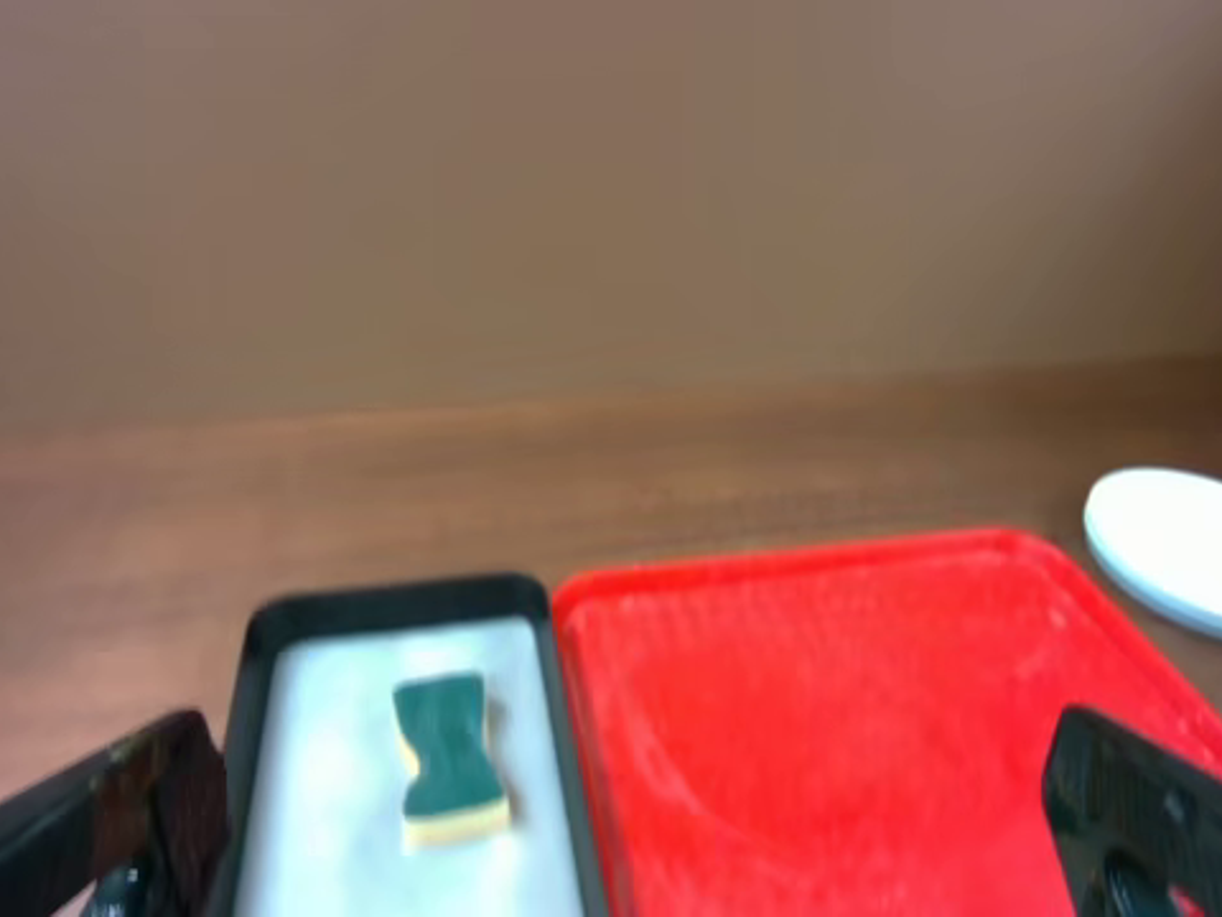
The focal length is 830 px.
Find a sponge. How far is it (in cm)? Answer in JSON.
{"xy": [456, 806], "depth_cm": 42.8}
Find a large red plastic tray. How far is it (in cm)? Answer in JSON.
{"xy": [823, 689], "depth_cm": 53.1}
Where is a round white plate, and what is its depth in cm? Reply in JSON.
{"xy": [1202, 548], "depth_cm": 65.9}
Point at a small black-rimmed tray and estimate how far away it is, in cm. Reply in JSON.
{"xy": [324, 862], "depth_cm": 42.4}
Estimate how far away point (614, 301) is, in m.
0.76
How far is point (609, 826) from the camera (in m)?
0.45
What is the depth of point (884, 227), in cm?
77.2
